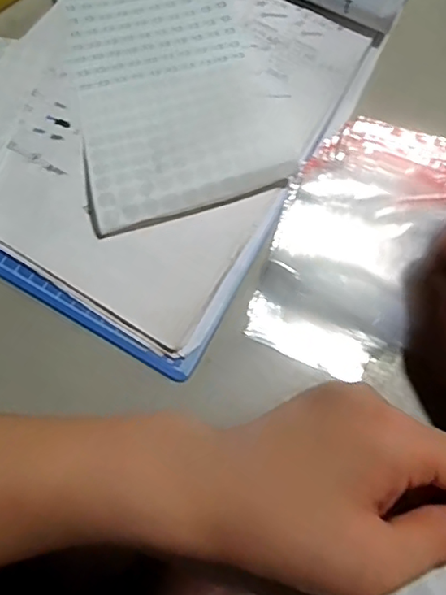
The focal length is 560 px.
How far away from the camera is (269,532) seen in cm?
24.0

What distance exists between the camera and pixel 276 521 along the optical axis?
241 mm

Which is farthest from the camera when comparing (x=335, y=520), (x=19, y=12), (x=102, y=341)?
(x=19, y=12)

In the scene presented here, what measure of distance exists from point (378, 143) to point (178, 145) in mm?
131

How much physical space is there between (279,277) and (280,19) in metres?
0.20

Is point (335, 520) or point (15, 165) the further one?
point (15, 165)

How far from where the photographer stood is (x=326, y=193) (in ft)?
1.13

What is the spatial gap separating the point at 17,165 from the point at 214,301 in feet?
0.48

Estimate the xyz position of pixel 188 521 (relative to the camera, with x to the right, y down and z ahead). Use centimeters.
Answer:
(-1.4, 8.5, 24.4)

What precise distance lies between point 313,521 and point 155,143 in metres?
0.22

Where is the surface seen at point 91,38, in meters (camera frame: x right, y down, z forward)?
(-0.093, -0.183, 0.370)

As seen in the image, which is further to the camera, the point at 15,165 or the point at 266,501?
the point at 15,165

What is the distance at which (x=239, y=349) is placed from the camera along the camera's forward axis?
0.32 metres

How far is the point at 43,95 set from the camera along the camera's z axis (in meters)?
0.35

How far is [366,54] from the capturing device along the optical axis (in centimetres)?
38.2

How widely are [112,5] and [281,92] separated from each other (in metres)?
0.14

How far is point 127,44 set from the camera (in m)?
0.37

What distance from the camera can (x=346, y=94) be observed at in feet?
1.23

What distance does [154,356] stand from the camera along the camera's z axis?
0.32 metres

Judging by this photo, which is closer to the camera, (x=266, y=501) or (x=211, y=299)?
(x=266, y=501)

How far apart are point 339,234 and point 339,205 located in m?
0.02

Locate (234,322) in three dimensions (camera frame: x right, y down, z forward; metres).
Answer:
(0.006, 0.011, 0.329)

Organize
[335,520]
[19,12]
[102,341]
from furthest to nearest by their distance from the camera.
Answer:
[19,12]
[102,341]
[335,520]
